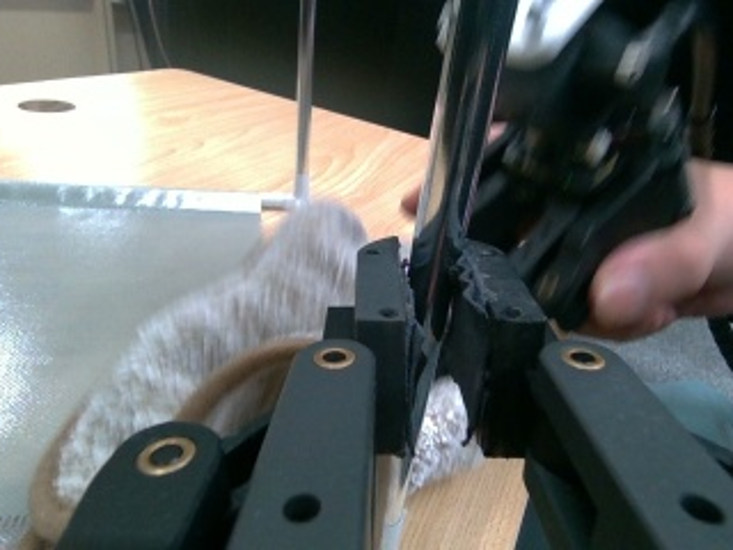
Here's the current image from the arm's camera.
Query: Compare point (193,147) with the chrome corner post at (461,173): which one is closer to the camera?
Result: chrome corner post at (461,173)
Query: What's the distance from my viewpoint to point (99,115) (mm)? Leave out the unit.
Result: 489
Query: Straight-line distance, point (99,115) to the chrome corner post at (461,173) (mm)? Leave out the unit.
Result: 503
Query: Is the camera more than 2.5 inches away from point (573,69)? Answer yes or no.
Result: yes
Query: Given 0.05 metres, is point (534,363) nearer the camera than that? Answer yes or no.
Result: no
